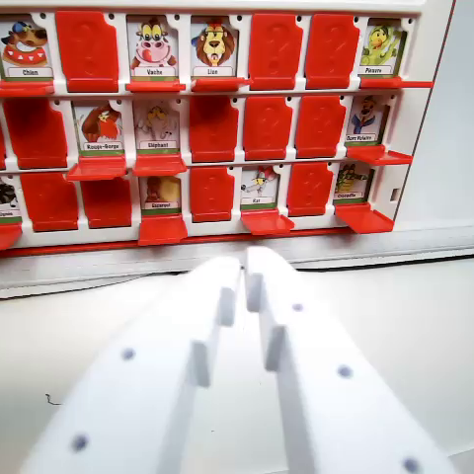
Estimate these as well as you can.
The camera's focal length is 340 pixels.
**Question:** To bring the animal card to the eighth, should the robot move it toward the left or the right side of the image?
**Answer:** Right

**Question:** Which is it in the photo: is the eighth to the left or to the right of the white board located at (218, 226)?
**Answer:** Right

